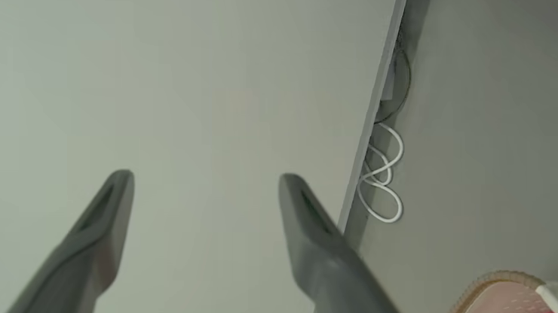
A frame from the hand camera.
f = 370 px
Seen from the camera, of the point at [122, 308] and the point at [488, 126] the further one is the point at [122, 308].
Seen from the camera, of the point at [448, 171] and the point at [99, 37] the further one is the point at [448, 171].
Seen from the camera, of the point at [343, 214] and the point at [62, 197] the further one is the point at [343, 214].
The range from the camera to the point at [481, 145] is 622 mm.
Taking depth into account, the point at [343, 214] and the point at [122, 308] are 539 mm apart.
